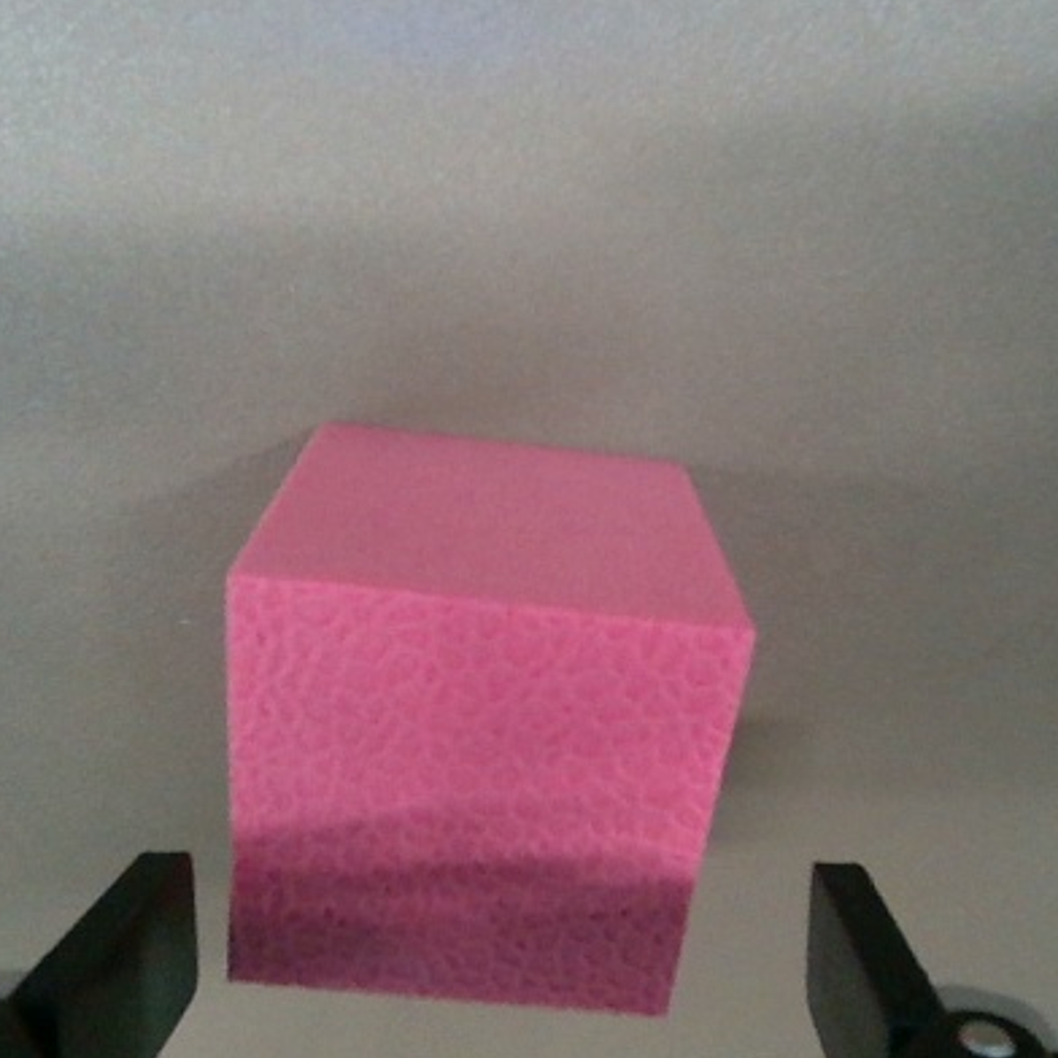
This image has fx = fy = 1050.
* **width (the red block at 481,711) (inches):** 2.3
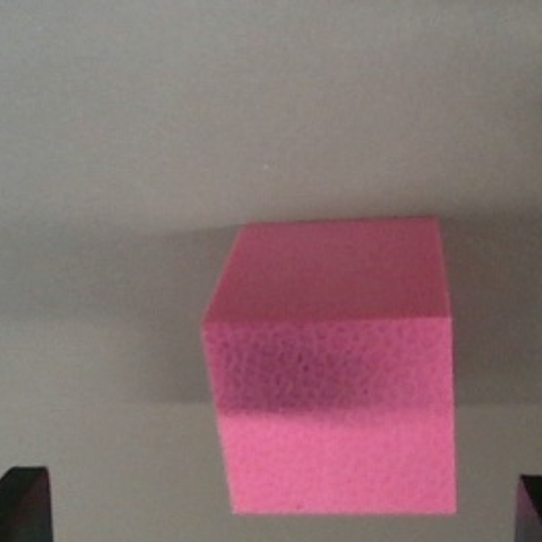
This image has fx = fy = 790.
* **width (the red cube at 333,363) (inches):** 2.4
